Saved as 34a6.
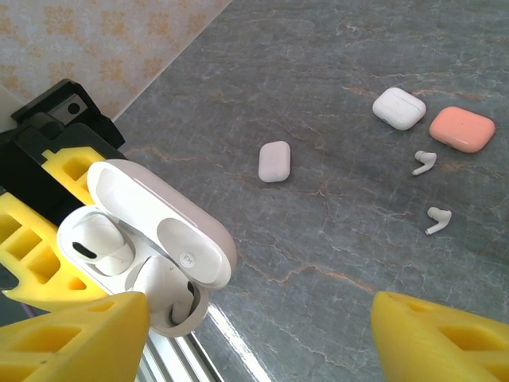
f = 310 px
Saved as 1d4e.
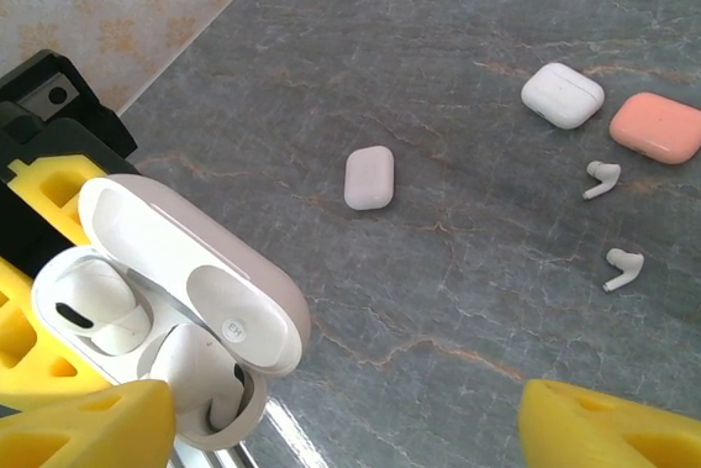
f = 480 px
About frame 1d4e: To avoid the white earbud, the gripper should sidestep left.
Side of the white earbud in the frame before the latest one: right.
